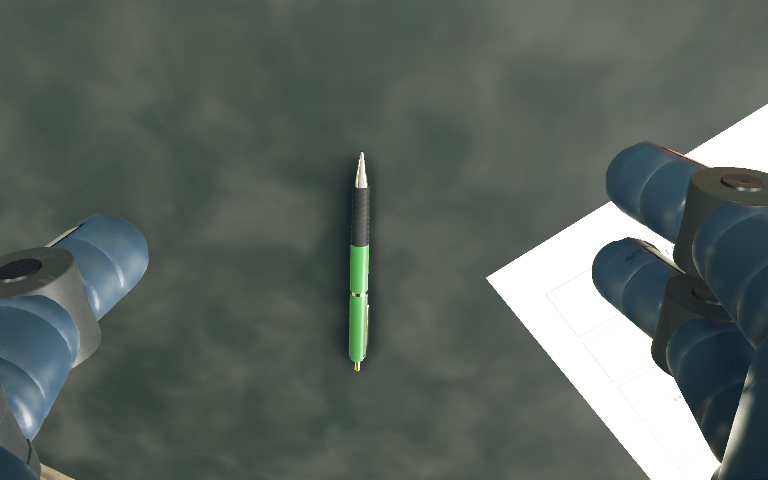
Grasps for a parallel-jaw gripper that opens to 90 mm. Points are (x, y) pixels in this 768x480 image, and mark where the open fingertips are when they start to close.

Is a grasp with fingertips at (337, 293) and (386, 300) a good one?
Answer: Yes

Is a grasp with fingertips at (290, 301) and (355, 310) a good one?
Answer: No

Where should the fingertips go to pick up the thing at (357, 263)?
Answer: [[332, 269], [389, 269]]

